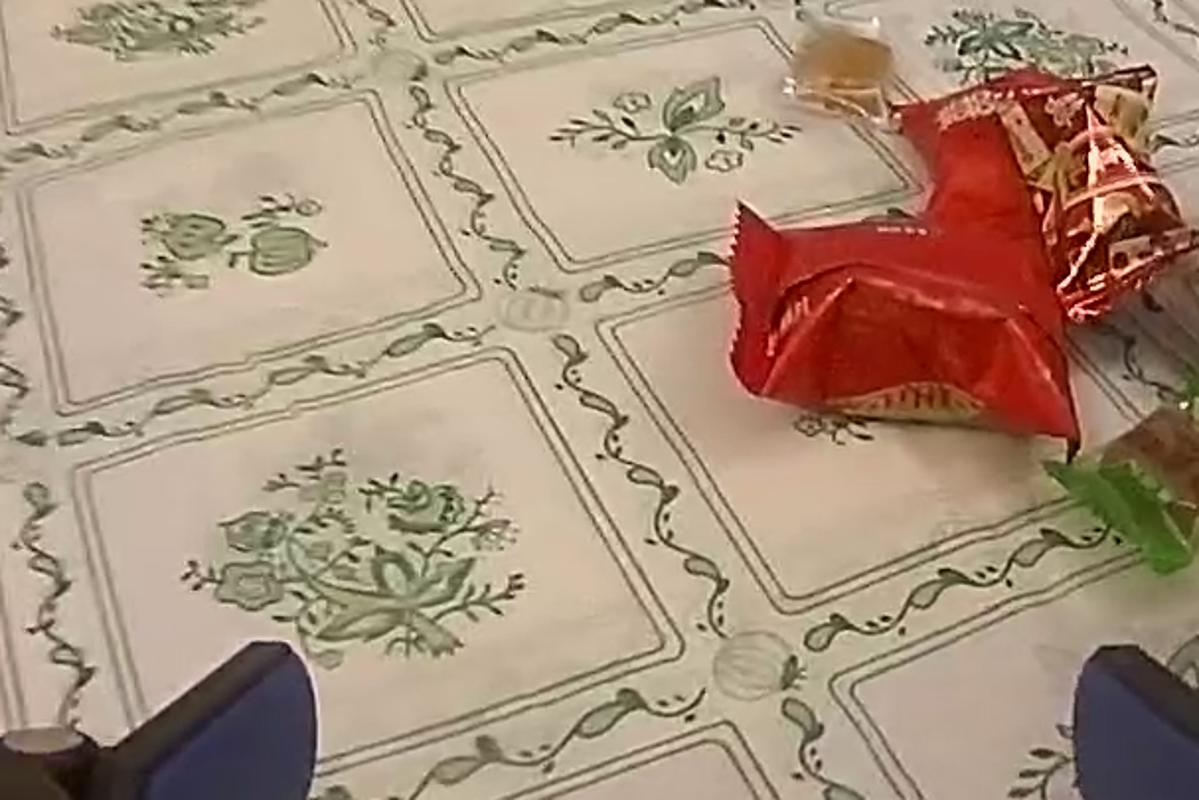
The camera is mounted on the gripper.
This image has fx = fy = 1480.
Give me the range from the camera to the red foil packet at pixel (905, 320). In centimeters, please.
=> Roughly 24.9 centimeters.
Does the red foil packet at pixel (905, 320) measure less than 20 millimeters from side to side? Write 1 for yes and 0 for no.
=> 0
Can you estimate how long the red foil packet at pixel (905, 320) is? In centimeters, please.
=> I'd say 5.6 centimeters.
